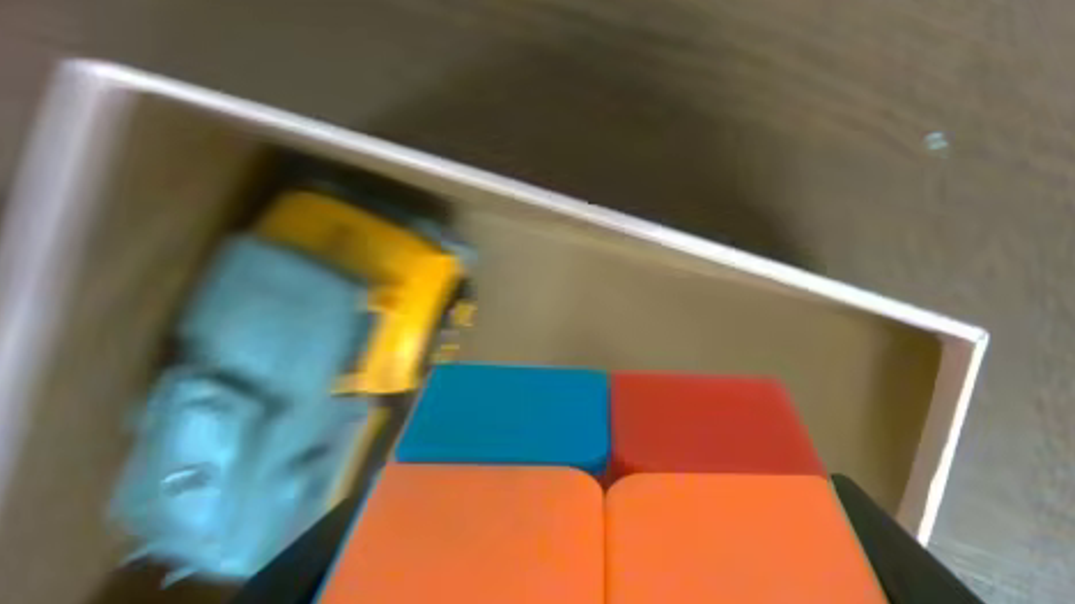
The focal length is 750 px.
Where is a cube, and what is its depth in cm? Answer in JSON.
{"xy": [743, 584], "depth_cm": 6.8}
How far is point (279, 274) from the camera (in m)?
0.181
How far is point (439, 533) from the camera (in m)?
0.072
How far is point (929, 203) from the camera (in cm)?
23.6
